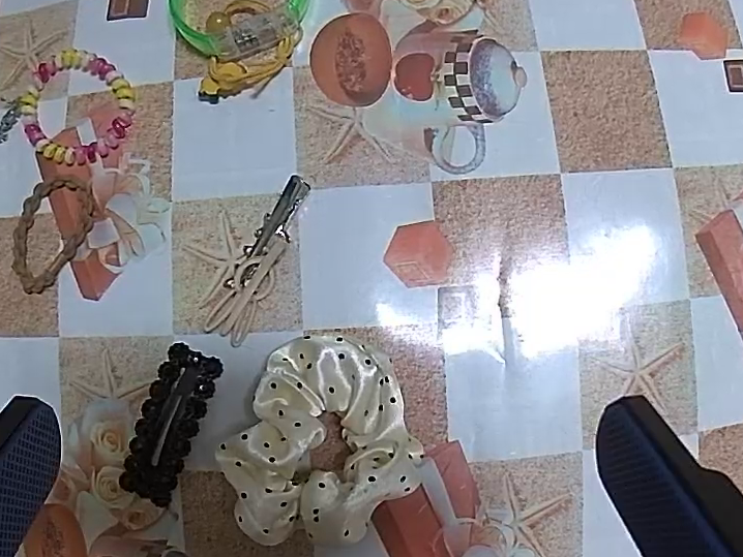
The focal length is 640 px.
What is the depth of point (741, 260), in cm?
27.7
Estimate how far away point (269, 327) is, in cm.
29.9
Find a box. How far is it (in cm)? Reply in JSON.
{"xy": [408, 522], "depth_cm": 27.3}
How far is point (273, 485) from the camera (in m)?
0.244
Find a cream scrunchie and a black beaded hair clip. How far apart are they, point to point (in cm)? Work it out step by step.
Cream scrunchie: at (310, 377), depth ≈ 27.2 cm
Black beaded hair clip: at (173, 405), depth ≈ 28.7 cm
Offset in the image plane ≈ 6.8 cm
Depth offset = 28.7 − 27.2 = 1.5 cm
Straight-line distance = √(offset in the image plane² + depth offset²) = √(6.8² + 1.5²) = 7.0 cm
